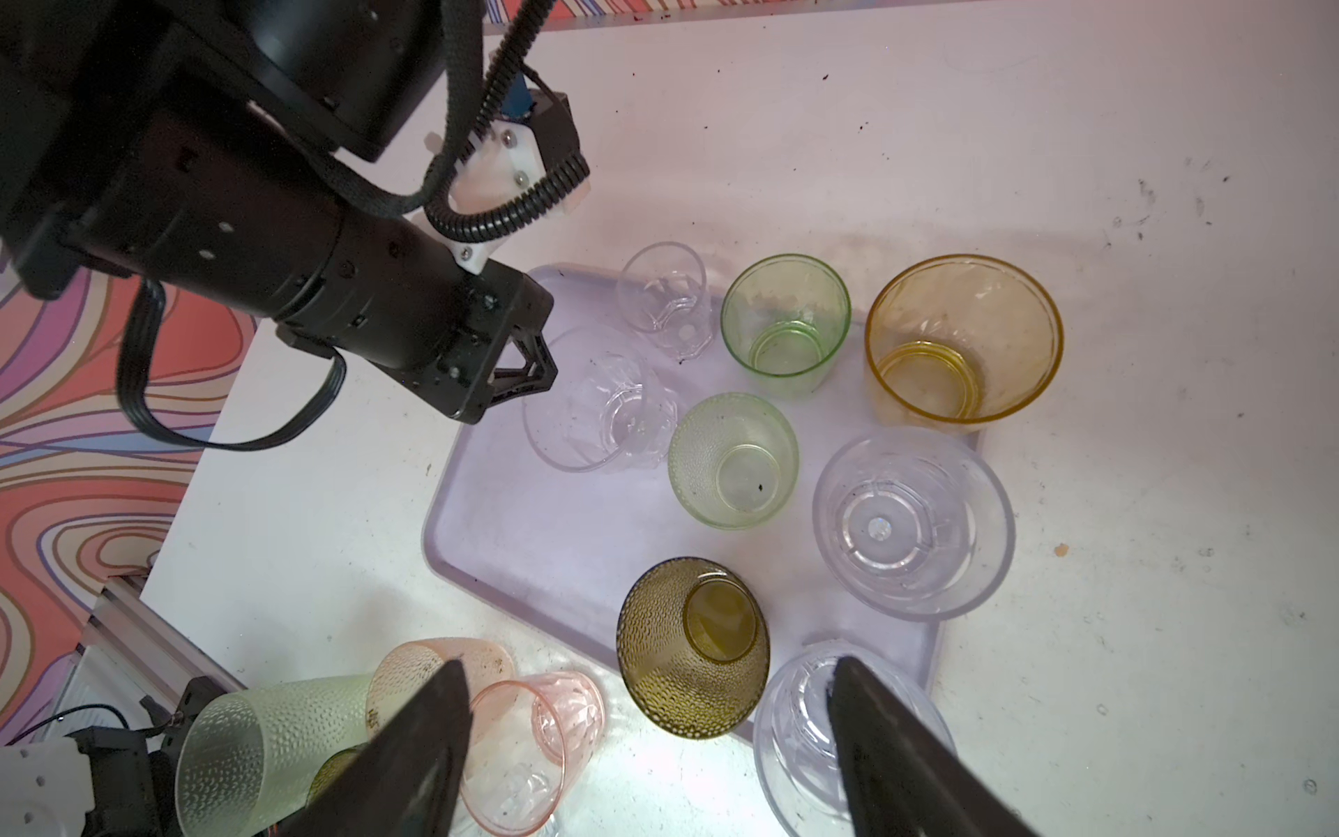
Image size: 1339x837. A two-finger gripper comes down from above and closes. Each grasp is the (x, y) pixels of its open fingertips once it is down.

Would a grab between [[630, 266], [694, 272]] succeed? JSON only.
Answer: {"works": false, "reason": "finger_hits_object"}

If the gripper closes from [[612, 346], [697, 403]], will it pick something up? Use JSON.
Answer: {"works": false, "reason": "misses"}

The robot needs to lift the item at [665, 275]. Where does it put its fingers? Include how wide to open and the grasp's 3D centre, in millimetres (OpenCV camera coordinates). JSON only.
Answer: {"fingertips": [[625, 261], [727, 299]], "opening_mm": 88, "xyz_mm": [22, -94, 341]}

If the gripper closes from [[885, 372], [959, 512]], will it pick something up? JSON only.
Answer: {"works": false, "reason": "too_narrow"}

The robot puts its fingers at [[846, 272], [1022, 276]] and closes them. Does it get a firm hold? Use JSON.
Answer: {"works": false, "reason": "slips"}

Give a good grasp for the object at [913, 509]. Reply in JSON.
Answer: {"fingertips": [[845, 416], [1005, 462]]}

